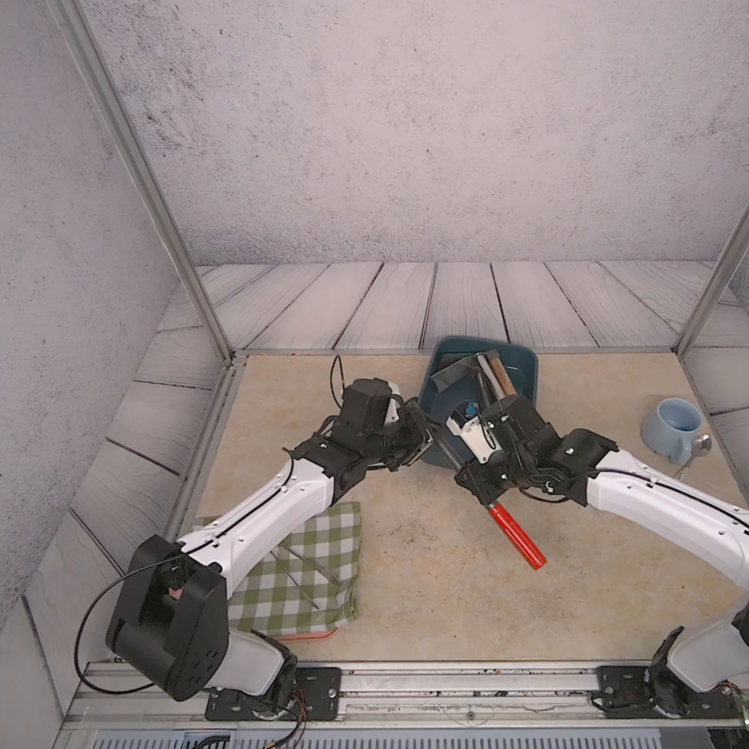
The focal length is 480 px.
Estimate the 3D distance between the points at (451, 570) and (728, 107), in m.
0.956
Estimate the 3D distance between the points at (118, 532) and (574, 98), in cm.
109.5
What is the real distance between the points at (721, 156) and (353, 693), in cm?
114.3
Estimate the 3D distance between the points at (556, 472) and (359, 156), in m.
0.690
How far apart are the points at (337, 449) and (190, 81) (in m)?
0.679
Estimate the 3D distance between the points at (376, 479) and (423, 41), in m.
0.787
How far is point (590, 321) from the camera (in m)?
1.215
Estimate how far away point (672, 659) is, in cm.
63.2
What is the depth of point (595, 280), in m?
1.120
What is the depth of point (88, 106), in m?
0.787
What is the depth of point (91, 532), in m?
0.773
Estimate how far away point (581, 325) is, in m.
1.218
